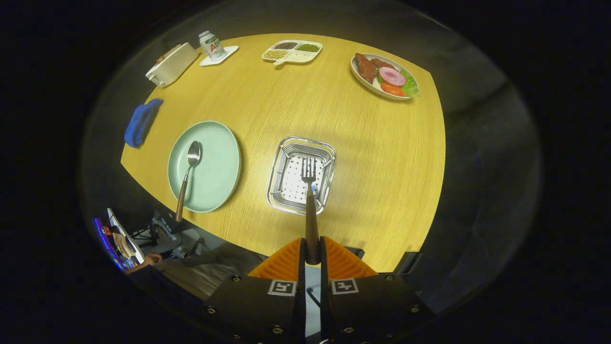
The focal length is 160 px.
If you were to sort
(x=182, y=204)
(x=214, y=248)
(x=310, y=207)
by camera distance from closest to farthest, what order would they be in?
1. (x=310, y=207)
2. (x=182, y=204)
3. (x=214, y=248)

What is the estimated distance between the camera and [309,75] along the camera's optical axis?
0.306m

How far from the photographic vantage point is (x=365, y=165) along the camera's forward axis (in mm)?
290

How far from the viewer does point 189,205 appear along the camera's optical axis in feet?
0.873

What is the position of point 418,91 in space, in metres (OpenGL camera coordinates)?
(0.280, 0.257, -0.264)

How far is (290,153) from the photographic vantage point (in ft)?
0.949

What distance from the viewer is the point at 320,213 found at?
28.3 cm

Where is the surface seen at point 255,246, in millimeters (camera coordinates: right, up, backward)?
(-111, -161, -280)

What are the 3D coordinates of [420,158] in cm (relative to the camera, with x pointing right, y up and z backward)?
(25.3, 5.1, -29.1)

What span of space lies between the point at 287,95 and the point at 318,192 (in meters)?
0.250

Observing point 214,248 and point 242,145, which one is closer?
point 242,145

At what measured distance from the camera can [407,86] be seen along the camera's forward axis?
277 millimetres

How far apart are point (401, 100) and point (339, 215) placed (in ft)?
1.122

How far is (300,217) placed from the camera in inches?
11.21

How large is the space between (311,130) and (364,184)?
0.525 ft

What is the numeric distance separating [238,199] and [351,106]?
1.067 ft

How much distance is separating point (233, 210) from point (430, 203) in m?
0.439

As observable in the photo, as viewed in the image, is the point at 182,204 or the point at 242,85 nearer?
the point at 182,204

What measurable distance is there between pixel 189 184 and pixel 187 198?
37 mm

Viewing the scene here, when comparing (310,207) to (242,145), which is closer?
(310,207)

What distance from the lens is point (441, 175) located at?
0.289 meters

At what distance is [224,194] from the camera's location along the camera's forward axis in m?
0.275

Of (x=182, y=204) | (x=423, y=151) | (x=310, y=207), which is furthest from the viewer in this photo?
(x=423, y=151)
